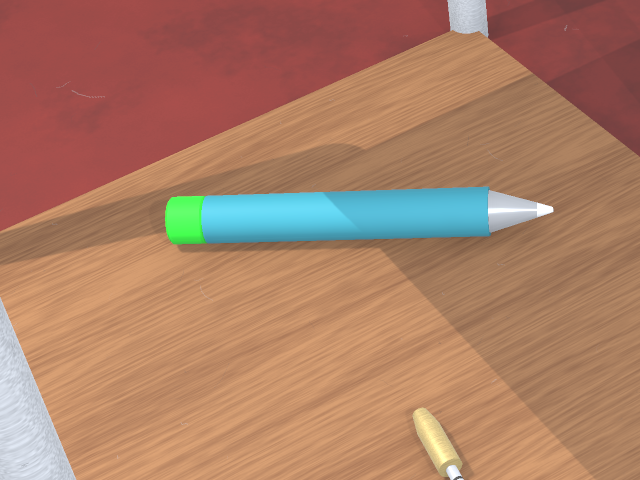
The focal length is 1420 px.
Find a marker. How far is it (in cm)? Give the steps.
Pixel: (345, 215)
Opposite edges: (165, 219), (552, 209)
Span in pixels = √((552 - 165)² + (219 - 209)²) = 387 px
Actual span ≈ 14.1 cm
Distance from the camera = focal length · actual span / span in pixels = 1420 · 14.1 / 387 = 51.7 cm
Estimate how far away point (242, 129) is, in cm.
58.4
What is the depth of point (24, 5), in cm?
69.7
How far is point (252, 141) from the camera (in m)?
0.577
